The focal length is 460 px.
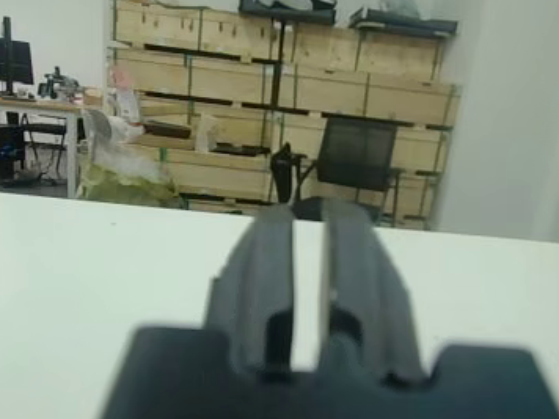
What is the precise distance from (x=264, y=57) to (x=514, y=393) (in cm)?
308.8

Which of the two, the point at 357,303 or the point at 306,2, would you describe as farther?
the point at 306,2

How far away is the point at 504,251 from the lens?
616 mm

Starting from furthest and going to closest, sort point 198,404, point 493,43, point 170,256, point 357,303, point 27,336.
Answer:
point 493,43
point 170,256
point 27,336
point 357,303
point 198,404

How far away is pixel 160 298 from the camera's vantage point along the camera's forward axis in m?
0.38

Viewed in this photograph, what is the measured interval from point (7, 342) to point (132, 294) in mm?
105

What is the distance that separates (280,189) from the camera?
292.1cm

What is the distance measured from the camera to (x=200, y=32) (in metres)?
2.99

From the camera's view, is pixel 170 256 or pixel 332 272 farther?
pixel 170 256

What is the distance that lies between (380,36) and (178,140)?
1422 mm

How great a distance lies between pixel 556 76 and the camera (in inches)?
96.04

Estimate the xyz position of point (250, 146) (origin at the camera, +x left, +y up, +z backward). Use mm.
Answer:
(190, 412, -3133)

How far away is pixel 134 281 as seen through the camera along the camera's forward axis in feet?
1.35

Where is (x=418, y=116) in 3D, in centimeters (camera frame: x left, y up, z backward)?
(-83.0, 55.1, -277.9)

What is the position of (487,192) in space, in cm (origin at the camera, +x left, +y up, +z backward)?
(-120.5, 10.1, -263.6)

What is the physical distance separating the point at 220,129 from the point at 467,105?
1524mm

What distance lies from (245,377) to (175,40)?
3208 mm

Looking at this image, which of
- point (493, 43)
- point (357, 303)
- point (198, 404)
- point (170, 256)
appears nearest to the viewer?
point (198, 404)

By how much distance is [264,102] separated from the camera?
3.04 m

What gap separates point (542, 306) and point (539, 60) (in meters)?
2.46

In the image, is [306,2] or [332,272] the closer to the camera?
[332,272]

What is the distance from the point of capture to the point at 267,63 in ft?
9.83

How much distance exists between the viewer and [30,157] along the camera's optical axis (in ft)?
13.78
